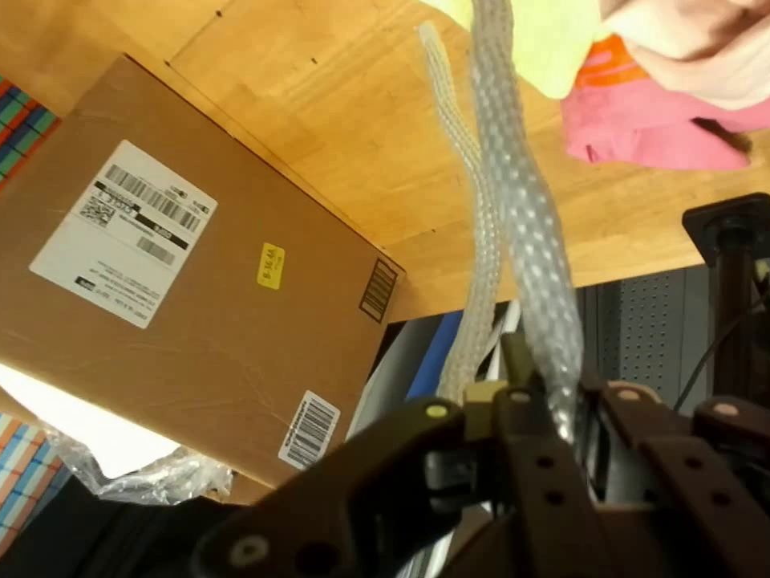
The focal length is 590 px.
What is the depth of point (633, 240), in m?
0.606
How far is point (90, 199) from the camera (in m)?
0.527
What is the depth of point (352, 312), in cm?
70.0
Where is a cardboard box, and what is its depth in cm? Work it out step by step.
Position in the image: (232, 313)
Edges: (94, 404), (274, 170)
Span in pixels = √((274 - 94)² + (404 - 170)²) = 295 px
Real span ≈ 30.5 cm
Depth = focal length · real span / span in pixels = 590 · 30.5 / 295 = 61.0 cm
